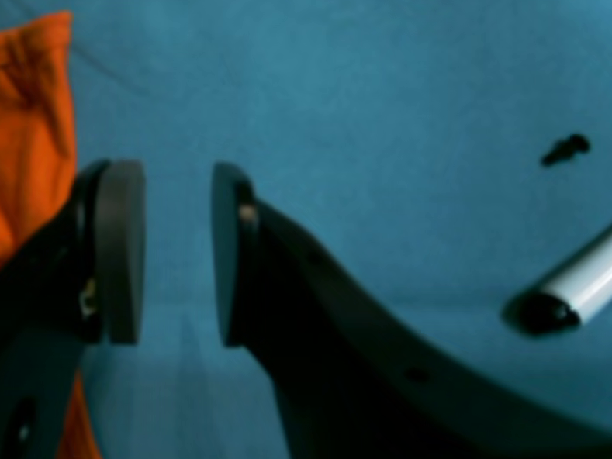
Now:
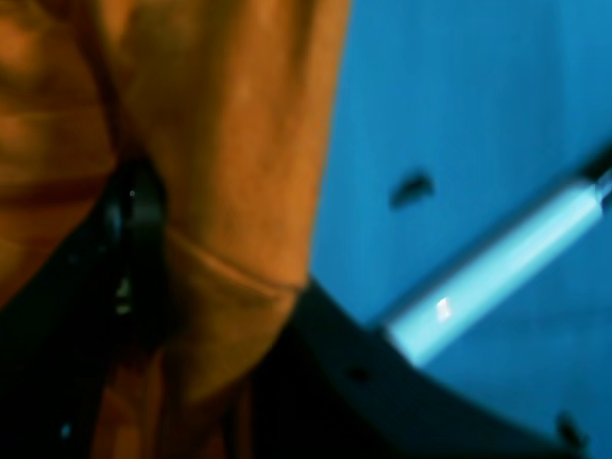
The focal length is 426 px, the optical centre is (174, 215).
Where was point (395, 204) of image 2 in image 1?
[545, 164]
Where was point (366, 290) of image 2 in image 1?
[513, 249]
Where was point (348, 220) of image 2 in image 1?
[493, 178]
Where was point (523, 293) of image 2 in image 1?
out of view
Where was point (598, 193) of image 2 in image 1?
out of view
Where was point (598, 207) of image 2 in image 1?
out of view
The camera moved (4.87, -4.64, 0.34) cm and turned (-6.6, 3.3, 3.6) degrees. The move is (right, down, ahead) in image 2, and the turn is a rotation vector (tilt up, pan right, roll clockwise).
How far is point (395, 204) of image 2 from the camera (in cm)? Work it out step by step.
Match in image 1: (545, 164)
Lens distortion: small
With the camera's turn undone = (545, 164) rotated by (6.6, -3.3, -3.6) degrees = (506, 95)
Disparity in x = 506 − 395 = 111 px
Pixels from centre = 506 − 174 = 332 px
Depth = (focal length × move right − pixels from centre × move ahead) ÷ disparity = (426 × 4.87 − 332 × 0.34) ÷ 111 = (2074.62 − 112.88) ÷ 111 = 1961.74 ÷ 111 = 17.7 cm
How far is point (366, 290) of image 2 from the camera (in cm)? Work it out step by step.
Match in image 1: (513, 249)
Lens distortion: small
With the camera's turn undone = (513, 249) rotated by (6.6, -3.3, -3.6) degrees = (475, 180)
Disparity in y = 180 − 290 = -110 px
Pixels from centre = 180 − 215 = -35 px
Depth = (focal length × move down − pixels from centre × move ahead) ÷ disparity = (426 × (-4.64) − (-35) × 0.34) ÷ (-110) = (-1976.64 − (-11.9)) ÷ (-110) = -1964.74 ÷ (-110) = 17.9 cm
